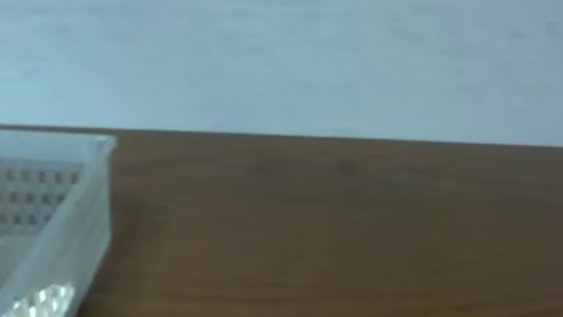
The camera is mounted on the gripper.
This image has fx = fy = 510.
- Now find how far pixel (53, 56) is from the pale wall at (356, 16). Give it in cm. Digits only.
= 33.6
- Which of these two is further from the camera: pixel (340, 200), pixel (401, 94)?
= pixel (401, 94)
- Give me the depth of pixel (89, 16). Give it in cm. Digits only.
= 54.1
